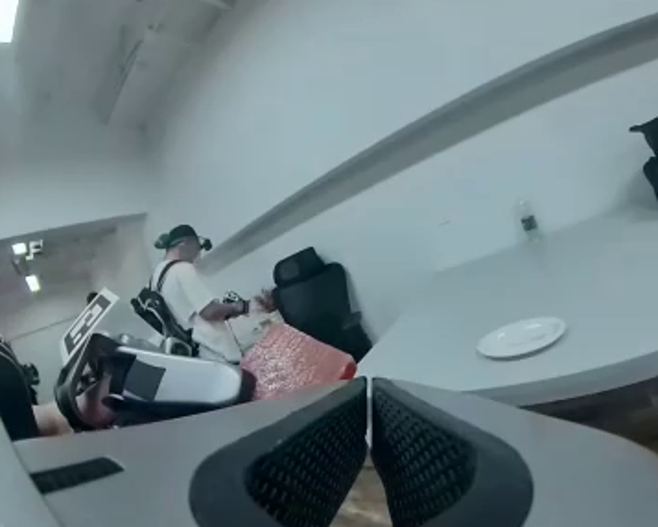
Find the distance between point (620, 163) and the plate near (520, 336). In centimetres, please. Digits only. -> 106.7
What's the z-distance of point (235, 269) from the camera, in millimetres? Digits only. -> 2399
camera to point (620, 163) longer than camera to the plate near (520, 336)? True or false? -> true
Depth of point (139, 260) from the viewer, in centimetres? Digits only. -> 277.2
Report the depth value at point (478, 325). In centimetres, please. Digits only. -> 61.7
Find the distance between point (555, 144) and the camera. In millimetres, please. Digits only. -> 907
